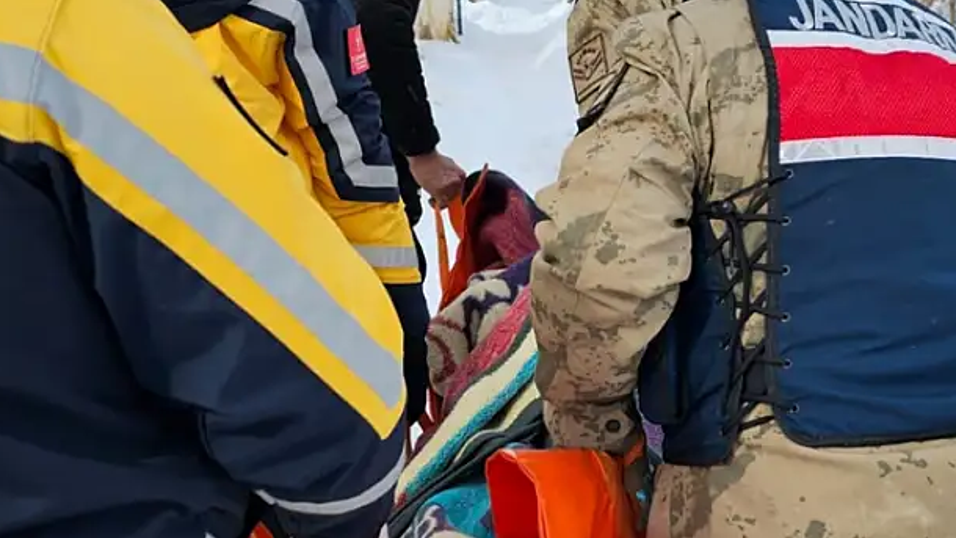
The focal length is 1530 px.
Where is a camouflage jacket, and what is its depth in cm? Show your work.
Pixel: (652, 198)
Opposite edges: (543, 391), (762, 52)
Size in the image = sqrt((762 - 543)**2 + (391 - 52)**2) = 404 px
Real size ~ 49.6 cm
Depth = focal length * real size / size in the image = 1530 * 49.6 / 404 = 187.8 cm
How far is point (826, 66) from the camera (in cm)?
186.2
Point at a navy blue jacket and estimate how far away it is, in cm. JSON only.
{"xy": [254, 5], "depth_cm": 223.3}
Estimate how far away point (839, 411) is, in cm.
185.7
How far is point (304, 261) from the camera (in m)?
1.35
